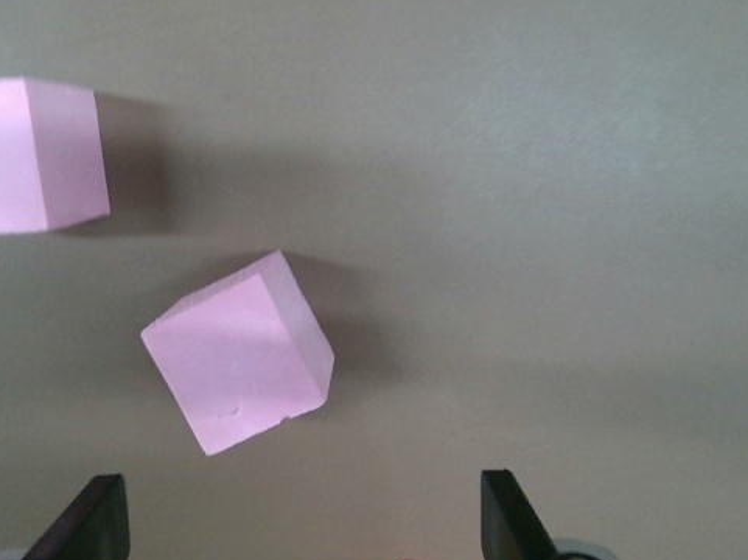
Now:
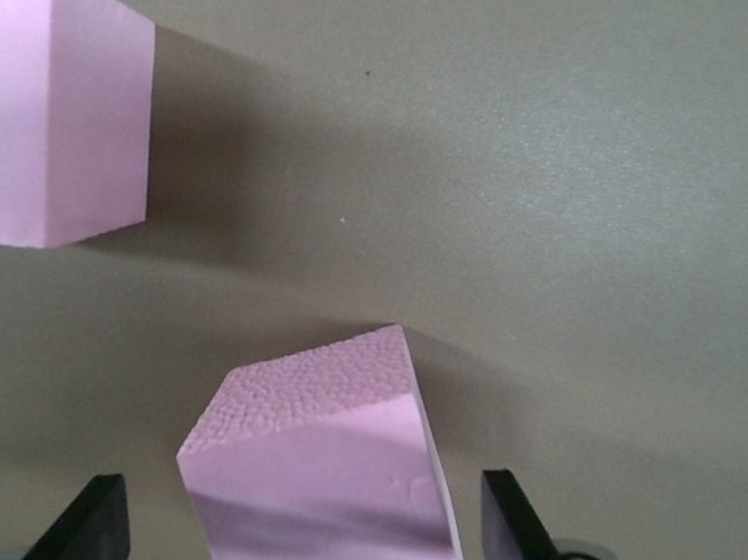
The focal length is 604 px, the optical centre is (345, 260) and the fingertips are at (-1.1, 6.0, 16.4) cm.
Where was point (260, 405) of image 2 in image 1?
[189, 303]
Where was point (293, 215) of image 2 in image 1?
[201, 193]
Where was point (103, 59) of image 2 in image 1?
[63, 120]
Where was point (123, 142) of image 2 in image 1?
[86, 166]
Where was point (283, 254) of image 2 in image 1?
[200, 219]
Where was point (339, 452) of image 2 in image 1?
[226, 313]
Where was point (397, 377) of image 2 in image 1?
[259, 268]
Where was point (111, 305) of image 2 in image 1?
[99, 270]
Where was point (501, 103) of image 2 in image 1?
[313, 102]
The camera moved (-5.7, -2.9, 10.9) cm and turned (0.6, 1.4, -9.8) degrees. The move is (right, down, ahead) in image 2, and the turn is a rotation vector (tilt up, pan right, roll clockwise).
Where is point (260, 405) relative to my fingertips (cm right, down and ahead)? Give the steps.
Same point in image 1: (189, 303)
Lens distortion: small
Without the rotation = (189, 303) rotated by (-0.6, -1.4, 9.8) degrees = (167, 281)
Shift in y = 281 - 405 = -124 px
Pixels from centre = 281 - 260 = 21 px
Depth = (focal length · move down - pixels from centre · move ahead) / shift = (604 · (-2.9) - 21 · 10.9) / (-124) = (-1751.6 - 228.9) / (-124) = -1980.5 / (-124) = 16.0 cm
Right of the camera = (x - centre x) · depth / focal length = (260 - 345) · 16.0 / 604 = -2.3 cm
Down from the camera = (y - centre y) · depth / focal length = (405 - 260) · 16.0 / 604 = 3.8 cm
From the fingertips = (right, down, depth) - fingertips = (-2.3, 3.8, 16.0) - (-1.1, 6.0, 16.4) = (-1.2, -2.2, -0.4) cm
Would the fingertips close on that exact spot? no
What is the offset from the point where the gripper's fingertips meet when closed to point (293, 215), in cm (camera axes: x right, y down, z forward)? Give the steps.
Same point in image 1: (201, 193)
Lens distortion: small
Without the rotation = (201, 193) rotated by (-0.6, -1.4, 9.8) degrees = (199, 174)
Shift in x = 199 - 293 = -94 px
Pixels from centre = 199 - 345 = -146 px
Depth = (focal length · move right - pixels from centre · move ahead) / shift = (604 · (-5.7) - (-146) · 10.9) / (-94) = (-3442.8 - (-1591.4)) / (-94) = -1851.4 / (-94) = 19.7 cm
Right of the camera = (x - centre x) · depth / focal length = (293 - 345) · 19.7 / 604 = -1.7 cm
Down from the camera = (y - centre y) · depth / focal length = (215 - 260) · 19.7 / 604 = -1.5 cm
From the fingertips = (right, down, depth) - fingertips = (-1.7, -1.5, 19.7) - (-1.1, 6.0, 16.4) = (-0.6, -7.5, 3.3) cm
Would the fingertips close on that exact spot? no
